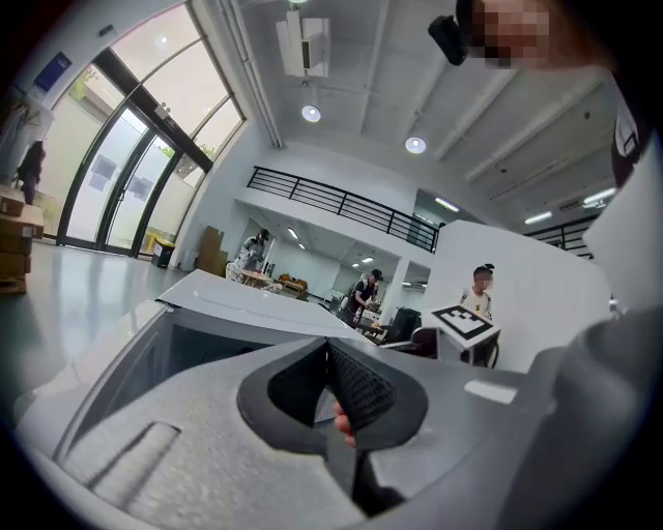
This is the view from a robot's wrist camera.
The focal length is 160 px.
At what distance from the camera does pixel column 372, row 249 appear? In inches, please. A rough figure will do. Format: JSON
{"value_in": 169}
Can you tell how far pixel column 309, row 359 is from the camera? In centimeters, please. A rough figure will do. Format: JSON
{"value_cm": 8}
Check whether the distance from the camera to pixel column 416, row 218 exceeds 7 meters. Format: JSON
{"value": false}
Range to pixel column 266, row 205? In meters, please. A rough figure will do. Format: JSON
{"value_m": 3.88}
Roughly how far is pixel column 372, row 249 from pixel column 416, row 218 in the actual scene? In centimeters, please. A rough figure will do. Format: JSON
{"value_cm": 163}
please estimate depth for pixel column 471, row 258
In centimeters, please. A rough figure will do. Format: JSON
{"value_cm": 252}
